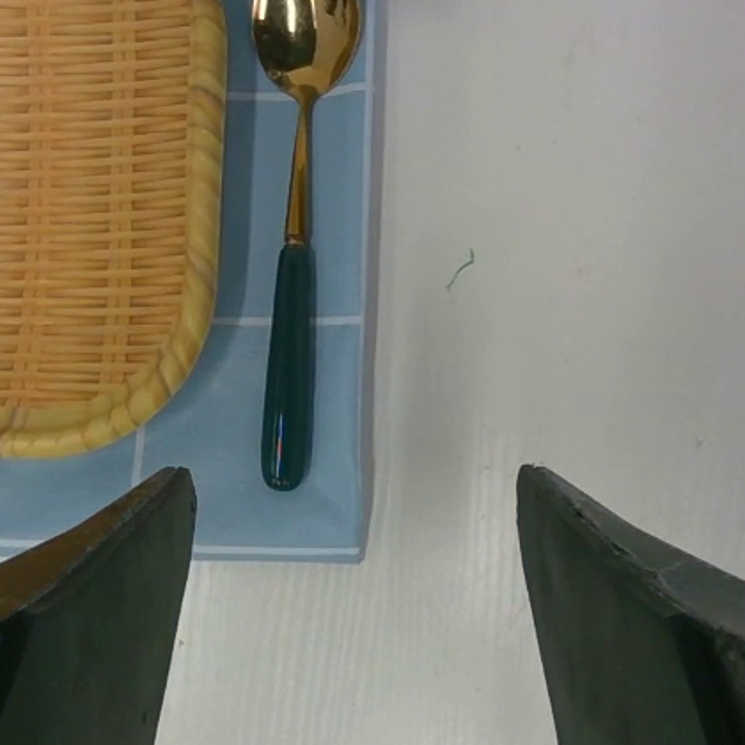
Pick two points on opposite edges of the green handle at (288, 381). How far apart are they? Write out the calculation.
Physical span ≈ 8.5 cm
Endpoints: (284, 490), (295, 246)
Span in pixels = √((295 - 284)² + (490 - 246)²) = 244 px
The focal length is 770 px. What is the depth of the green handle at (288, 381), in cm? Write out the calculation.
Depth = focal length · physical span / span in pixels = 770 · 8.5 / 244 = 26.8 cm
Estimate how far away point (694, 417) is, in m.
0.273
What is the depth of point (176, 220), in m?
0.259
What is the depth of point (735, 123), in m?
0.274
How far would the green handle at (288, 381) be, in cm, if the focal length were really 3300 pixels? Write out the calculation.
Depth = focal length · physical span / span in pixels = 3300 · 8.5 / 244 = 115.0 cm
